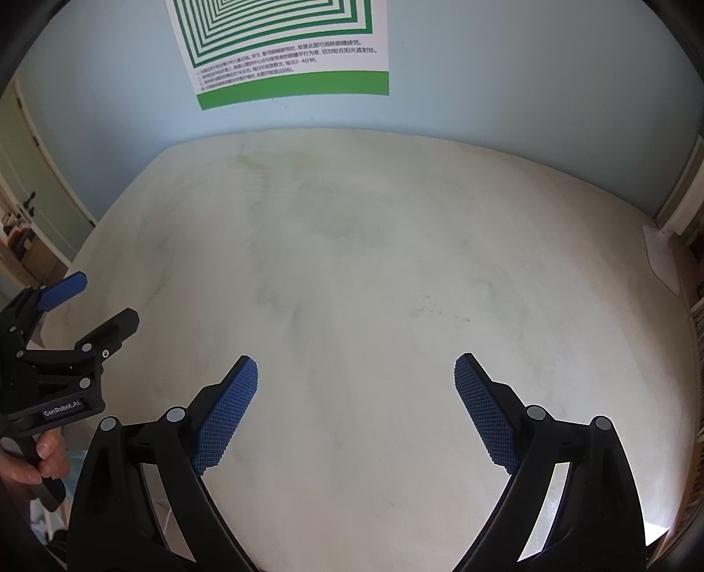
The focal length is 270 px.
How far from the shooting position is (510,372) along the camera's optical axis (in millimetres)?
223

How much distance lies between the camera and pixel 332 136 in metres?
0.468

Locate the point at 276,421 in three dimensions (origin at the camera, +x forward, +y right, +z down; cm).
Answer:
(21.9, -7.3, 12.4)

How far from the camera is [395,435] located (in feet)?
0.678

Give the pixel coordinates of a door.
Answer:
(27, 176)

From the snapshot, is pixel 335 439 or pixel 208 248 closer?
pixel 335 439

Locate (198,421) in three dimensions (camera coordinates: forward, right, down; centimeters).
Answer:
(6.6, -4.9, 4.2)

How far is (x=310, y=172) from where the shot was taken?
40.7cm

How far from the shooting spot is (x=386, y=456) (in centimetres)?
19.8

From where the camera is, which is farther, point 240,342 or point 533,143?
point 533,143

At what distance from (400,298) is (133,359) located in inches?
13.82

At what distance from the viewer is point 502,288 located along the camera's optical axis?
0.272m

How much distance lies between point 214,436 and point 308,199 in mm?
346

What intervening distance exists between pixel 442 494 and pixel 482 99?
1.850 ft

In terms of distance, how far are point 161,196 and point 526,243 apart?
26.27 inches

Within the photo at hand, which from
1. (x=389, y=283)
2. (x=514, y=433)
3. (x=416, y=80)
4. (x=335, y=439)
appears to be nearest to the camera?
(x=514, y=433)

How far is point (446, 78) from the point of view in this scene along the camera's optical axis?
347 mm

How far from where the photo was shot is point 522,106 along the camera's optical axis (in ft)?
1.083
